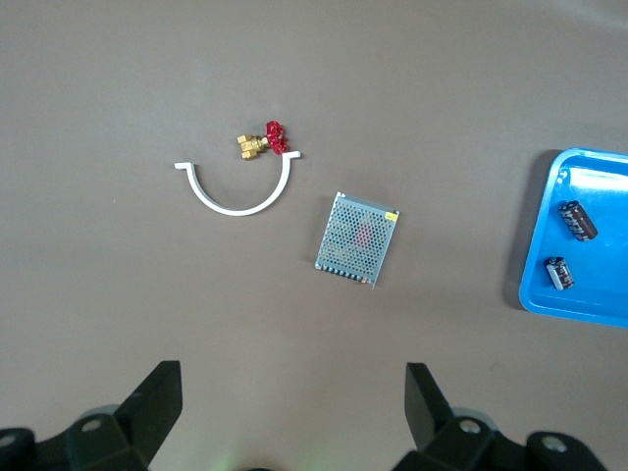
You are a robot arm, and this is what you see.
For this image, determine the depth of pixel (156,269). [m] The camera is 0.649 m from pixel (156,269).
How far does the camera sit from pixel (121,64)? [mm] It's about 597 mm away.
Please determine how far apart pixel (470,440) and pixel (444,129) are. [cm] About 56.8 cm.
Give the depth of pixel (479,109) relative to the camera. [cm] That's 58.8 cm.
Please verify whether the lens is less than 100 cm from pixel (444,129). yep
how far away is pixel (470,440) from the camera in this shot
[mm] Maybe 99 mm.
